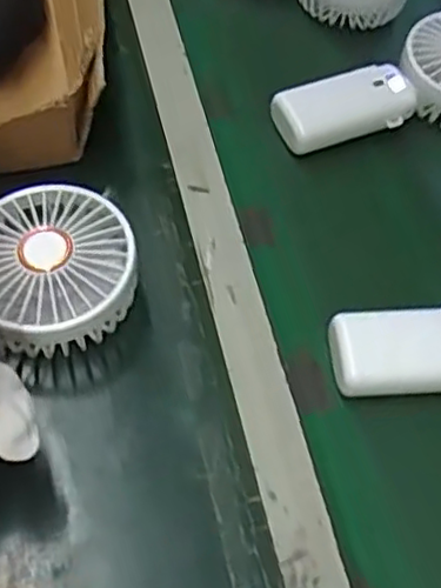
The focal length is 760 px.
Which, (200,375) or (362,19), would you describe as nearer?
(200,375)

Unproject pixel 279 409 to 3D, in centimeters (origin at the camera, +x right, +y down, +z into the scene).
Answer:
(3.1, 6.1, 41.1)

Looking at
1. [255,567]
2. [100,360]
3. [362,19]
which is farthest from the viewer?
[362,19]

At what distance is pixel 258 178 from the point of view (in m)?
0.49

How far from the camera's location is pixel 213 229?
457mm

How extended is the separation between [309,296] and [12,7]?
26.2 cm

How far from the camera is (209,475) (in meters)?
0.38

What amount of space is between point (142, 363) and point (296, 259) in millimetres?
132

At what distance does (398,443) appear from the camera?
420mm

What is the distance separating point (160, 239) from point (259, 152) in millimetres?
106

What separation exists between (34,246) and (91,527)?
0.14m

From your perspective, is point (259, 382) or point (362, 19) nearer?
point (259, 382)

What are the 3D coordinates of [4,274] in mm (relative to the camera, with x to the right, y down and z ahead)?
(-107, -10, 373)

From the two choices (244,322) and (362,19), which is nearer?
(244,322)

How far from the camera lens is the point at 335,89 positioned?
1.658 feet

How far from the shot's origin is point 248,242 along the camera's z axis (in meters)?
0.47

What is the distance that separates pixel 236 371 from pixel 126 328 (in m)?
0.06

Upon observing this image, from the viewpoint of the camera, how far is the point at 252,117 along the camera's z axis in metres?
0.51

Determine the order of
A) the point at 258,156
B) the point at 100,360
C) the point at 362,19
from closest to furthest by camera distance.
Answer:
the point at 100,360, the point at 258,156, the point at 362,19

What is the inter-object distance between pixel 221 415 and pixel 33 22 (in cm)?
27.6

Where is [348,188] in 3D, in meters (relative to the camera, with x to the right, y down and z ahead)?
(0.087, -0.072, 0.514)

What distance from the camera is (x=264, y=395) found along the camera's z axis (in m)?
0.41

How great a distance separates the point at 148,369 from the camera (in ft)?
1.30
